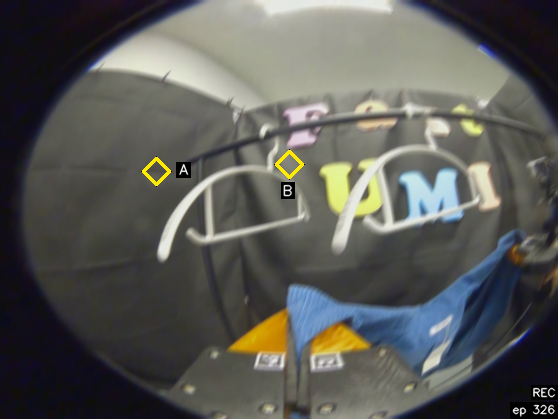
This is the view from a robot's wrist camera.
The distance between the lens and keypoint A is 747 mm.
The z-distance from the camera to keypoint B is 1067 mm.
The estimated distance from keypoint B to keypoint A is 744 mm.
